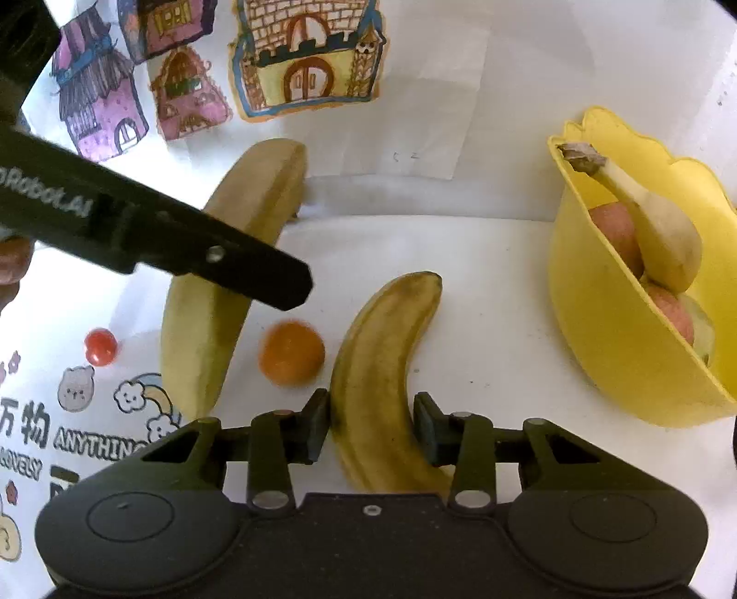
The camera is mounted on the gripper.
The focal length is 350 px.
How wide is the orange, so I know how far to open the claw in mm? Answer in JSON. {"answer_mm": 33}
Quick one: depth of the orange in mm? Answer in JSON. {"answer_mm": 160}
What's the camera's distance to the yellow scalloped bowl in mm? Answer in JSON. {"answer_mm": 123}
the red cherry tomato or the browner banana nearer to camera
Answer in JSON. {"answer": "browner banana"}
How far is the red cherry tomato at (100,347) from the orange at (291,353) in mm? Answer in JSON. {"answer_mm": 127}
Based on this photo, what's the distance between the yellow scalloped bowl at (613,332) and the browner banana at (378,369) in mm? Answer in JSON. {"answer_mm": 104}
